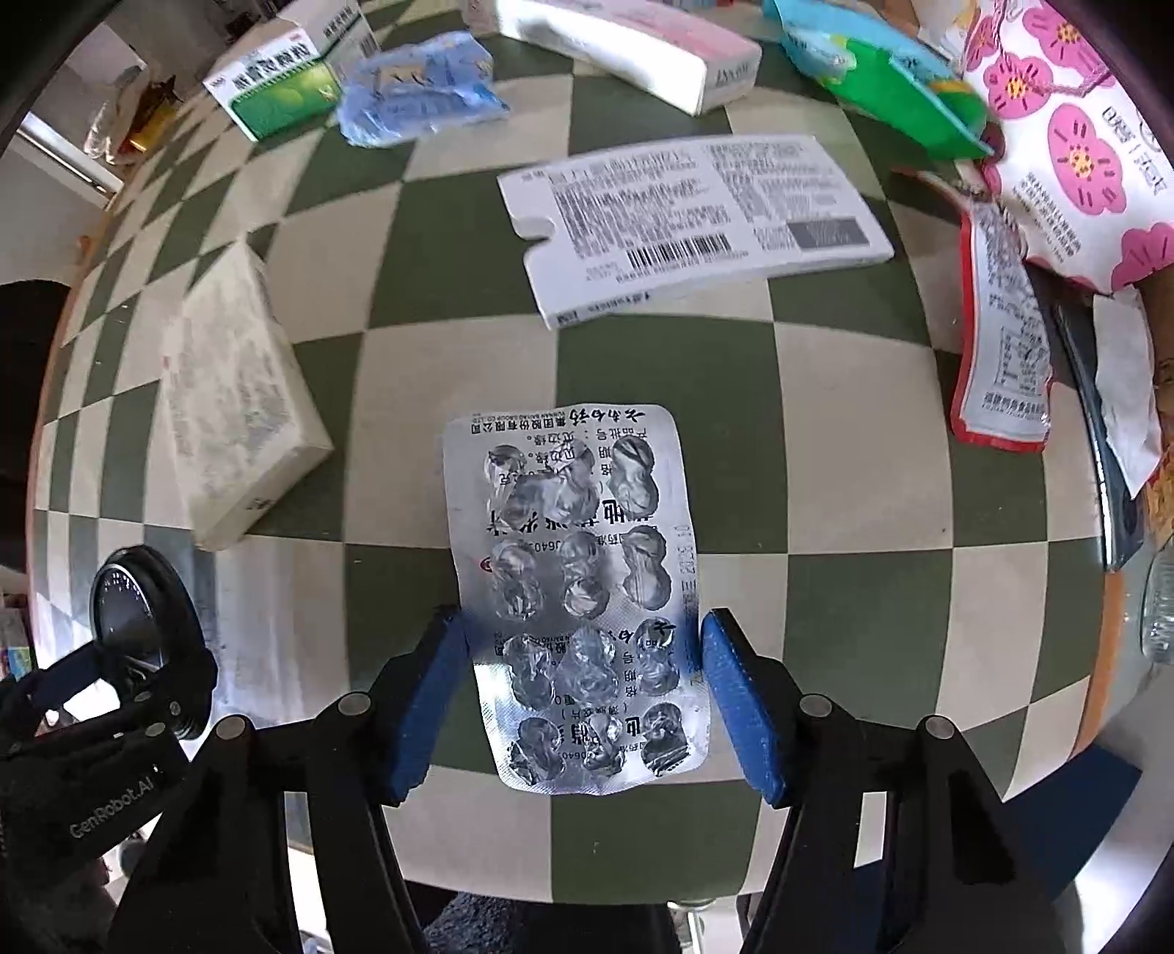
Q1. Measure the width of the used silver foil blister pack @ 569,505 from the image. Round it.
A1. Roughly 6 cm.

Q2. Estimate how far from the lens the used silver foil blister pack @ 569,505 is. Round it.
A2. I'd estimate 11 cm.

